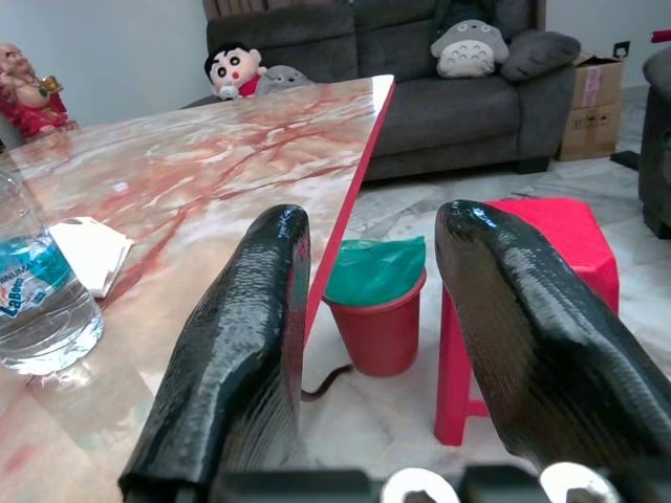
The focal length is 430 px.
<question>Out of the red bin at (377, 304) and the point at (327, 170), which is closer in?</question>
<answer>the point at (327, 170)</answer>
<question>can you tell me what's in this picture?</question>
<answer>a robot gripper's two black fingers in a living room, with a marble-patterned table, a bottle, a bin, a stool and a dark sofa with plush toys.</answer>
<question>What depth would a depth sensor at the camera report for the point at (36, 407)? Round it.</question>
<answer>around 0.21 m</answer>
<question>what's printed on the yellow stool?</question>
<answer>the stool is red, not yellow</answer>
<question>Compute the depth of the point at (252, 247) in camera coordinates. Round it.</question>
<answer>around 0.07 m</answer>
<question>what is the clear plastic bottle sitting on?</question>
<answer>the marble-patterned table</answer>
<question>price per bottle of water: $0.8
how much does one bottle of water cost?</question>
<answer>$0.8</answer>
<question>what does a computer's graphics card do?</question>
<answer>it renders images and video so they can be shown on a display.</answer>
